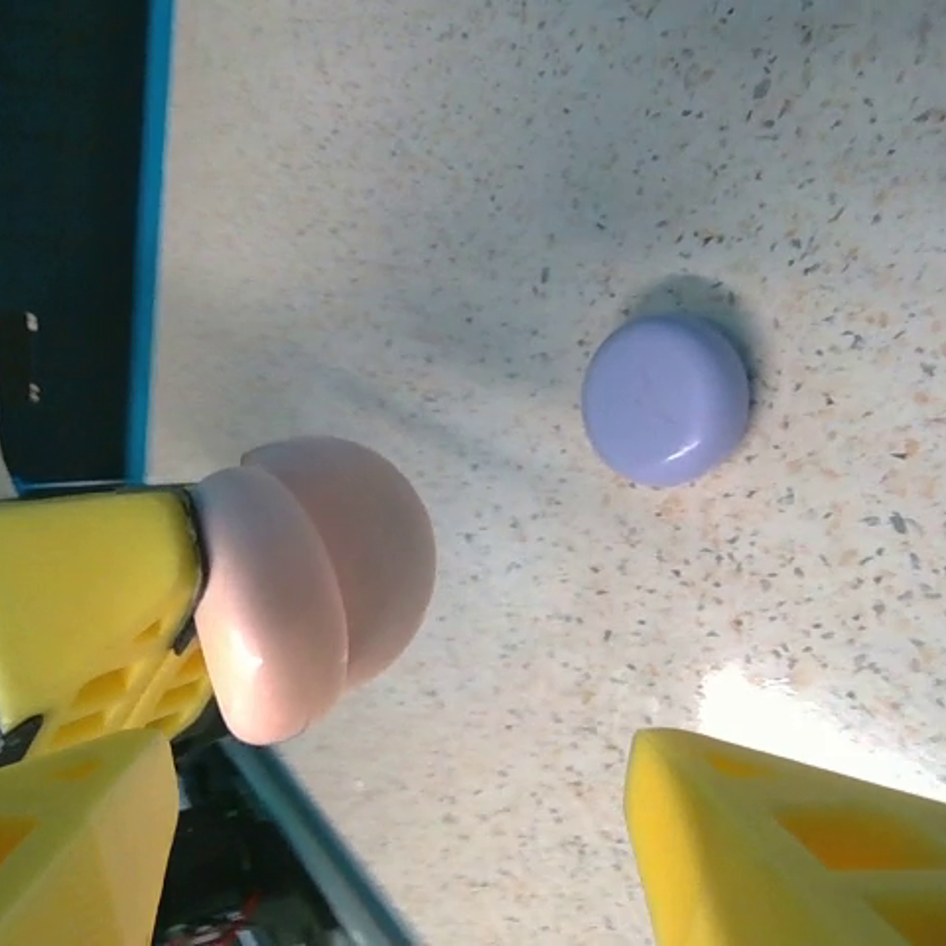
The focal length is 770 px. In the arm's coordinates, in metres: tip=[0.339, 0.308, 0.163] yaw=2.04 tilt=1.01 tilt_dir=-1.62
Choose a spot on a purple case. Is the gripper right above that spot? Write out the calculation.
Purple case: at (667, 399)
Where the gripper would land: (914, 609)
Error right in the picture ≈ -0.053 m
Error up in the picture ≈ 0.053 m
Picture right, in the arm's axes = (cos(yaw), sin(yaw)) = (cos(2.04), sin(2.04)) = (-0.452, 0.892)
Picture up, in the arm's axes = (-sin(yaw), cos(yaw)) = (-0.892, -0.452)
Move = error right × picture right + error up × picture up = -0.053 × (-0.452, 0.892) + 0.053 × (-0.892, -0.452) = (-0.023, -0.071) m
Target = tip + move = (0.339, 0.308) + (-0.023, -0.071) = (0.316, 0.237) m
Distance to move = √((-0.023)² + (-0.071)²) = 0.075 m
Lined up (within 0.02 m)? 0.075 ≥ 0.02, so no
